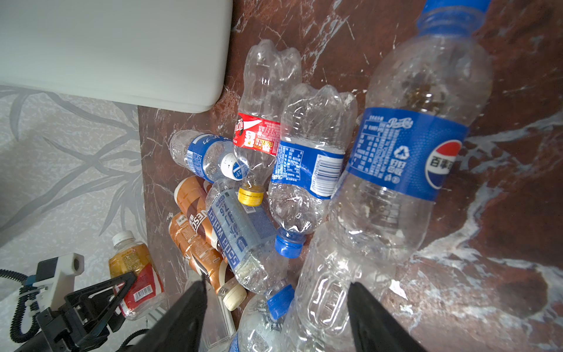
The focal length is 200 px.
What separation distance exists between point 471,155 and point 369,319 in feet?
0.429

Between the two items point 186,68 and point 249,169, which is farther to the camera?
point 186,68

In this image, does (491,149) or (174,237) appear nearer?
(491,149)

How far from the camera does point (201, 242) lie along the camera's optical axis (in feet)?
1.012

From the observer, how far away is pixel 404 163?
0.363ft

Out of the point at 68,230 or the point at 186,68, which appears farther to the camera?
the point at 68,230

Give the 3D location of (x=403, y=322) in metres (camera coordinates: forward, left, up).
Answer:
(0.160, -0.105, -0.110)

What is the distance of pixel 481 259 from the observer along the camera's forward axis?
0.130 meters

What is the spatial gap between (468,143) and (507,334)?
114 mm

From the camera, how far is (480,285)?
0.131 meters

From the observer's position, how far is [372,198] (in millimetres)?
122

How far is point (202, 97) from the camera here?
30.2 centimetres

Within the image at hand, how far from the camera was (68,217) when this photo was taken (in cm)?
57.9

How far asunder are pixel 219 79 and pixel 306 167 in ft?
0.724

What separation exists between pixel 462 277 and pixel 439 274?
0.040 feet

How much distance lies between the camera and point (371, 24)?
17.4 cm

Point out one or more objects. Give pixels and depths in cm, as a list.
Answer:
- Pepsi bottle (405, 152): 11.0 cm

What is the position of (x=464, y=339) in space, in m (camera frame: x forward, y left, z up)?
(0.136, -0.131, -0.104)
